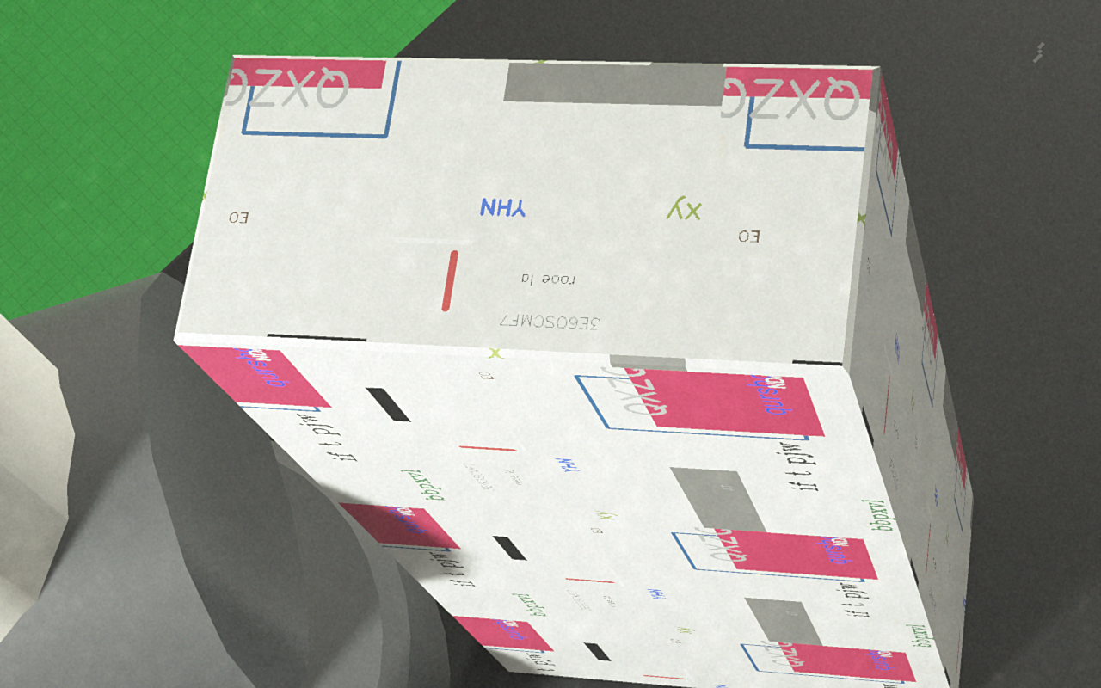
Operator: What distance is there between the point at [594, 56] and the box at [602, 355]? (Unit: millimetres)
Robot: roughly 226 mm
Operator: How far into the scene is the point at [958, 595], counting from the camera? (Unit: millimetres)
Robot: roughly 425 mm
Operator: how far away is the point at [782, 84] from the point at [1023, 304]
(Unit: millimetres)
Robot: roughly 181 mm
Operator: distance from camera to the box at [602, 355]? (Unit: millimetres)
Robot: roughly 283 mm
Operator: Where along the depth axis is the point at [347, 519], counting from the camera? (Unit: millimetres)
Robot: roughly 437 mm
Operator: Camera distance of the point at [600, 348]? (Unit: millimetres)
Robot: roughly 283 mm
